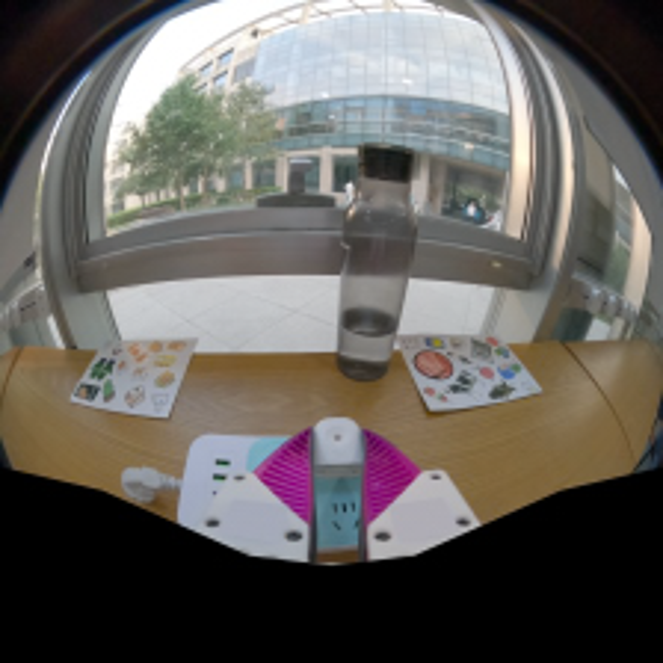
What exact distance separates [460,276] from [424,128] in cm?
25.8

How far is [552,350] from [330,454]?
496 millimetres

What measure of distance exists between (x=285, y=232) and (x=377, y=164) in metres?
0.174

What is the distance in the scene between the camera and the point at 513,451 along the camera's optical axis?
20.6 centimetres

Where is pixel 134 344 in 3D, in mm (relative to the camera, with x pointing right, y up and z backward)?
(-315, -22, -322)

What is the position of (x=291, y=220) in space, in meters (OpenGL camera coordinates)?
(-0.055, 0.151, -0.330)

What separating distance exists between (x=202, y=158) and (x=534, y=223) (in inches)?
22.83

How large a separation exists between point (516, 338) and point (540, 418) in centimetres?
25.6

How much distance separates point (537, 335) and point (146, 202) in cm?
76.3

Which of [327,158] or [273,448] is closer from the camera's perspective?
[273,448]

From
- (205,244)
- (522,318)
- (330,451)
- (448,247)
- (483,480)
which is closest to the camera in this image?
(330,451)

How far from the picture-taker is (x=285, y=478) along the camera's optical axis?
0.315 feet

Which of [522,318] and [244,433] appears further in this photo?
[522,318]

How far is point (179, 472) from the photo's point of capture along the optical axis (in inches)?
7.04

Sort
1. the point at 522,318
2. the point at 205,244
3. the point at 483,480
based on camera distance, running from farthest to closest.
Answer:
the point at 522,318 > the point at 205,244 > the point at 483,480

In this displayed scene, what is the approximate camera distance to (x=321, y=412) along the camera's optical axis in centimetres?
26.0

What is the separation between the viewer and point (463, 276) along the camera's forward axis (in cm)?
37.9

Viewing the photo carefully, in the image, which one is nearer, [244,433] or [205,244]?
[244,433]

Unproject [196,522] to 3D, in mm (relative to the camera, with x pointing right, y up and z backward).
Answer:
(-95, -134, -122)

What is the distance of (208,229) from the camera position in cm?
32.1

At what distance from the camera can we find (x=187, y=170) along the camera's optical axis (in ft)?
0.988

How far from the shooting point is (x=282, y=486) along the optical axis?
0.089 m

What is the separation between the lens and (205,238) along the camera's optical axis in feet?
1.021
